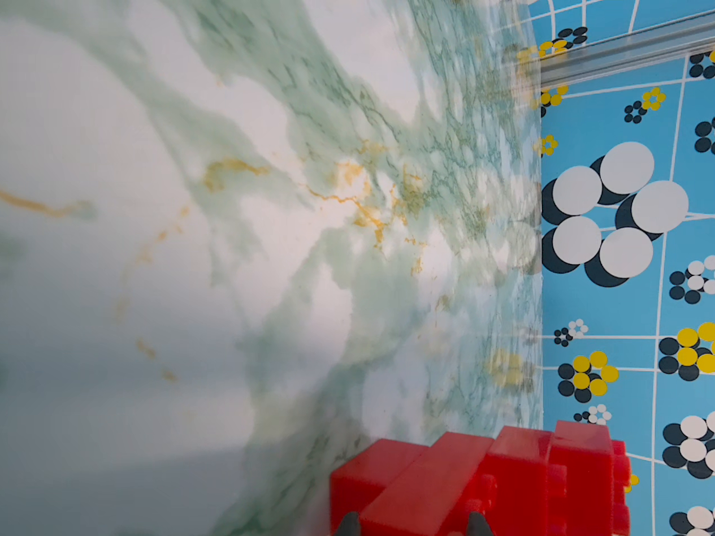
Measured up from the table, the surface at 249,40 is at 0.0cm.
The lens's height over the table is 6.7cm.
